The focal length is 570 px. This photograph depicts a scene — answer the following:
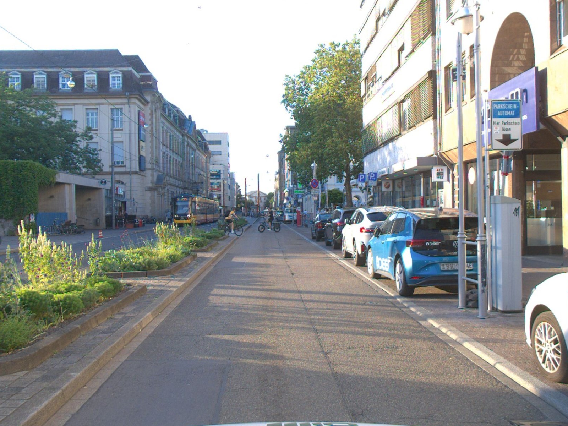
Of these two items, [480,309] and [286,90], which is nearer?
[480,309]

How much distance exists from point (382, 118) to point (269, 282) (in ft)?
73.8

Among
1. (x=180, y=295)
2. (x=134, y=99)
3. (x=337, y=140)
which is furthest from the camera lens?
(x=134, y=99)

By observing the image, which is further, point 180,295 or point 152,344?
point 180,295

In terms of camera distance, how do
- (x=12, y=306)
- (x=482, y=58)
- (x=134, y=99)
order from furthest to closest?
1. (x=134, y=99)
2. (x=482, y=58)
3. (x=12, y=306)

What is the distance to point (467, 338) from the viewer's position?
23.0ft

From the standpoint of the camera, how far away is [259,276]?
13.9 metres

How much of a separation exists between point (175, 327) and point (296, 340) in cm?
174

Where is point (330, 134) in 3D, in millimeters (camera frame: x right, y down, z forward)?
(4445, -7150, 54822)

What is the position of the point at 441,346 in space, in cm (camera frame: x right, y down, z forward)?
(183, 148, 669)

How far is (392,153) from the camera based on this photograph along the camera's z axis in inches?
1241

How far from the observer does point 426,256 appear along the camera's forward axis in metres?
10.0

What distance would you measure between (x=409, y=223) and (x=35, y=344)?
6.98 metres

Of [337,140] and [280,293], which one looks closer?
[280,293]

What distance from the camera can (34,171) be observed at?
3998 centimetres

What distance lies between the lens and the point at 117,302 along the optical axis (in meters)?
8.48

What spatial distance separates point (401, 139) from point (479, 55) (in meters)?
21.1

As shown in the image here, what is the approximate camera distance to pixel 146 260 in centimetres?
1299

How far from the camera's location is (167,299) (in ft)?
31.4

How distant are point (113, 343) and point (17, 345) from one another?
38.5 inches

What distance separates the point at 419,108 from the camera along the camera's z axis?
2561 cm

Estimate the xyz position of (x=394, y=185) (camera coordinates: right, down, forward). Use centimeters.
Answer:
(649, -154, 3356)

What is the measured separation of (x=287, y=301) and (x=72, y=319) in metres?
3.80
